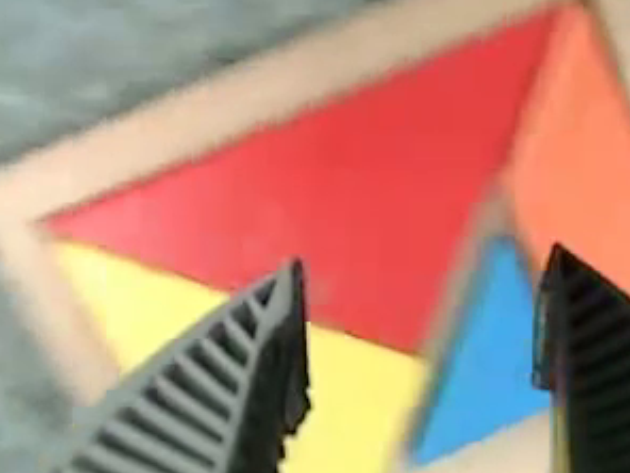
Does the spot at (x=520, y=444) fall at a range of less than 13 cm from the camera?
no
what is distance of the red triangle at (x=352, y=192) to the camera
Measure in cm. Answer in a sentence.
The camera sees the red triangle at (x=352, y=192) at a depth of 15.3 cm.
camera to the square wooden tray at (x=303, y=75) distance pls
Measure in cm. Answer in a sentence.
In camera coordinates, the square wooden tray at (x=303, y=75) has a depth of 14.5 cm.
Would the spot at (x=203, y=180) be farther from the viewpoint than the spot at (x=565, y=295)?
yes
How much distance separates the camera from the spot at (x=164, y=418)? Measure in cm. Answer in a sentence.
From where the picture was taken, the spot at (x=164, y=418) is about 9.9 cm away.
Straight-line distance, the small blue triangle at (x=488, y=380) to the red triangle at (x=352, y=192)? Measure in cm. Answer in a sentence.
Between the small blue triangle at (x=488, y=380) and the red triangle at (x=352, y=192), the distance is 4.3 cm.
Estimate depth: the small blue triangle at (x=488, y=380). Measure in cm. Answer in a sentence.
The small blue triangle at (x=488, y=380) lies at roughly 16.8 cm from the camera.
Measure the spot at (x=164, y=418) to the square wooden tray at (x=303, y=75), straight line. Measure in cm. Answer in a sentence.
Between the spot at (x=164, y=418) and the square wooden tray at (x=303, y=75), the distance is 6.4 cm.
